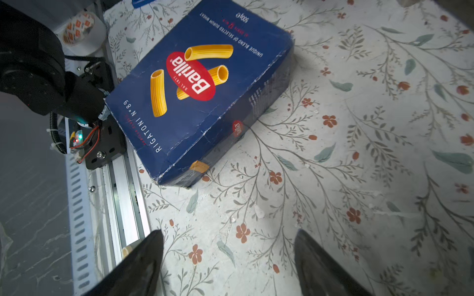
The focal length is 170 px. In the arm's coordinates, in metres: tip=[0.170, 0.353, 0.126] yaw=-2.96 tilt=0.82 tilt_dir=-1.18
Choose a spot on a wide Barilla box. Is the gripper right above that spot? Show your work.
Wide Barilla box: pixel (208, 80)
Going straight down, the gripper lands at: (247, 221)
Offset right in the image ~ -0.030 m
Offset up in the image ~ 0.138 m
Image right, in the arm's axes = (cos(yaw), sin(yaw)) = (cos(-2.96), sin(-2.96)) = (-0.984, -0.181)
Image up, in the arm's axes = (-sin(yaw), cos(yaw)) = (0.181, -0.984)
Move = offset right * image right + offset up * image up = -0.030 * (-0.984, -0.181) + 0.138 * (0.181, -0.984) = (0.054, -0.130) m
Goal = tip + move = (0.170, 0.353) + (0.054, -0.130) = (0.224, 0.223) m
Length of the move = sqrt(0.054**2 + (-0.130)**2) = 0.141 m
Lined up (within 0.02 m)? 0.141 >= 0.02, so no
